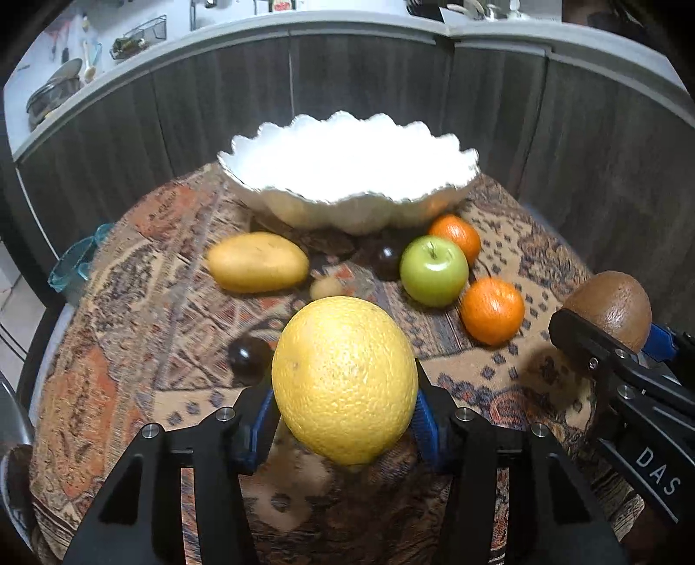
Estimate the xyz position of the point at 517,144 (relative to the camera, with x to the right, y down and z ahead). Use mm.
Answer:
(345, -303, 391)

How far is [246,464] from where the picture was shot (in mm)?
62

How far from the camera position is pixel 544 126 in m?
0.308

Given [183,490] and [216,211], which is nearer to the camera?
[183,490]

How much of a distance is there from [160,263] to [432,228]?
252mm

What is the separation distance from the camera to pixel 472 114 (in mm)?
500

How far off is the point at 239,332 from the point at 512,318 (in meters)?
0.180

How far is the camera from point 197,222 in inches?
10.34

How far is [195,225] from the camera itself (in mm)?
258

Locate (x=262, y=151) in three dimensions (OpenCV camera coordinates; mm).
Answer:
(-109, -189, 306)

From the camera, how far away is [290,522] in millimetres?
93

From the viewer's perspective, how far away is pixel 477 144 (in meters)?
0.523

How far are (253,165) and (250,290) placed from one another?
0.189m

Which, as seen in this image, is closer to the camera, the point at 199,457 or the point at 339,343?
the point at 199,457

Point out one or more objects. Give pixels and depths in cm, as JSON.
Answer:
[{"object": "big yellow citrus", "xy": [344, 380], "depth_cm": 7.8}]

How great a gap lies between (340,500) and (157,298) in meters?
0.203

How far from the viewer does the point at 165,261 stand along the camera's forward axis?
0.716 feet
